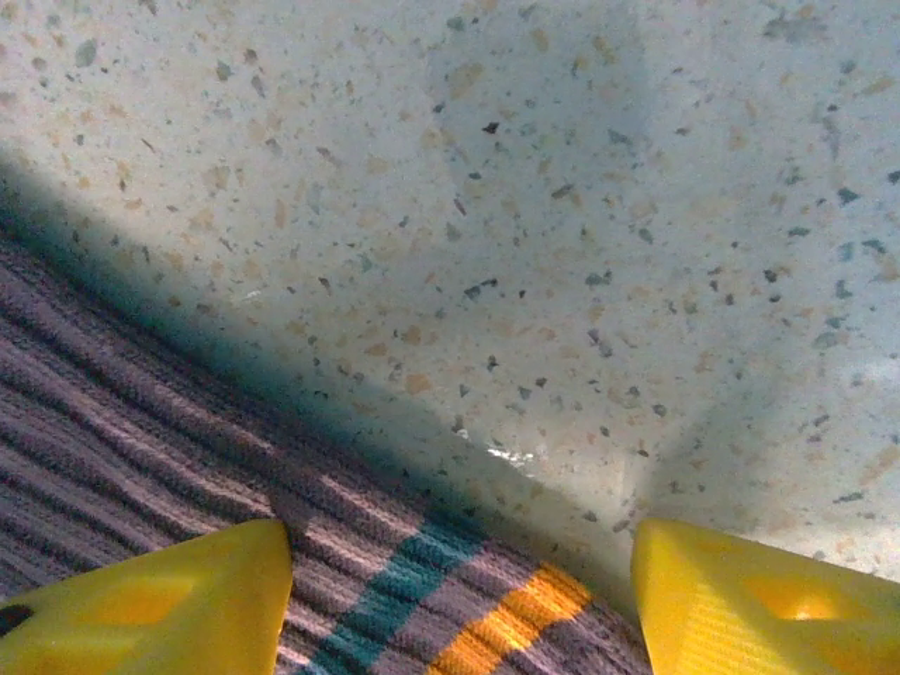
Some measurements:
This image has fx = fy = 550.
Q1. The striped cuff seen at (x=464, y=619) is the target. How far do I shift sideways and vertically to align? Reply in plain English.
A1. To center the striped cuff seen at (x=464, y=619) on the tool axis, the gripper moves 1 mm right and 18 mm down.

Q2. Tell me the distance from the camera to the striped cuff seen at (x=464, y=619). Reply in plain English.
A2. The z-distance from the camera to the striped cuff seen at (x=464, y=619) is 101 mm.

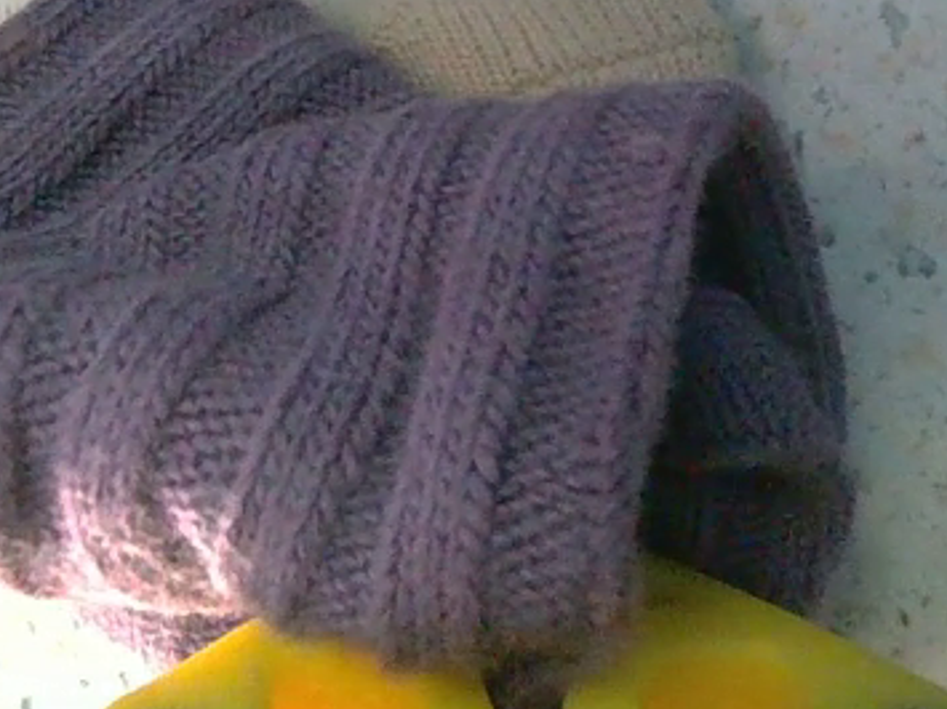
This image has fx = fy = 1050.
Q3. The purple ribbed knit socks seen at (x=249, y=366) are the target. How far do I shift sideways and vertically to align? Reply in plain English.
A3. To center the purple ribbed knit socks seen at (x=249, y=366) on the tool axis, the gripper moves 19 mm left and 32 mm up.

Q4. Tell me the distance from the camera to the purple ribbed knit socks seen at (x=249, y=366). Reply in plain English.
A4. The z-distance from the camera to the purple ribbed knit socks seen at (x=249, y=366) is 70 mm.

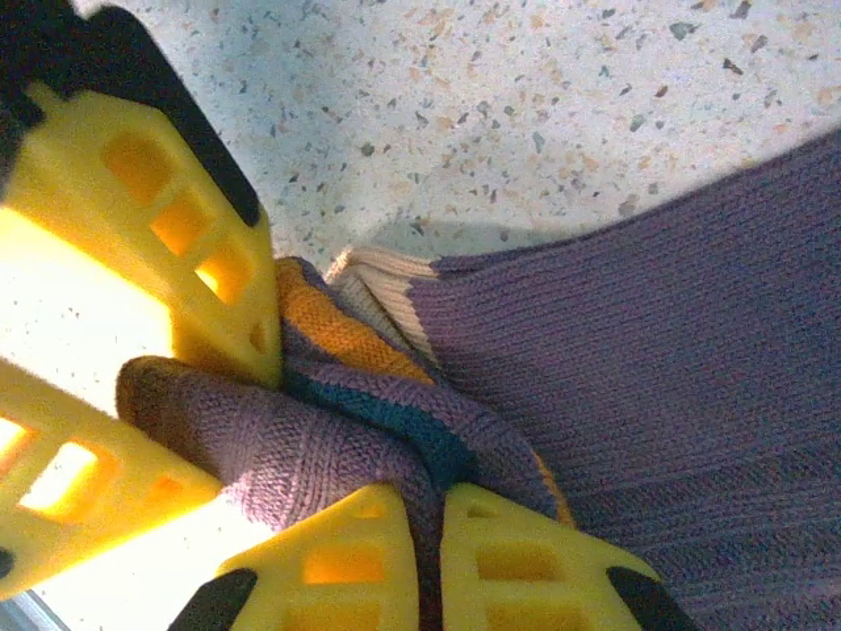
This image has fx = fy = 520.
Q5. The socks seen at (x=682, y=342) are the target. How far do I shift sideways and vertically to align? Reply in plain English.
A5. To center the socks seen at (x=682, y=342) on the tool axis, the gripper moves 48 mm right and 26 mm up.

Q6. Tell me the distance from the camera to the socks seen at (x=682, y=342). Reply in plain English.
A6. The z-distance from the camera to the socks seen at (x=682, y=342) is 97 mm.

